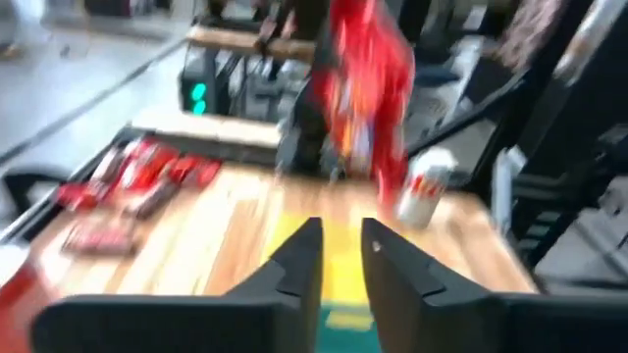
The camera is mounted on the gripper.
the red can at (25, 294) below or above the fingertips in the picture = below
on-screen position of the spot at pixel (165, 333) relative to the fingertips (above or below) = below
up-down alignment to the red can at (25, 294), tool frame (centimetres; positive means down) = +12.4
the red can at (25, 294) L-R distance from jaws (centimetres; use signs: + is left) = +25.3
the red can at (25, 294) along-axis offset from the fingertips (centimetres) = 11.6
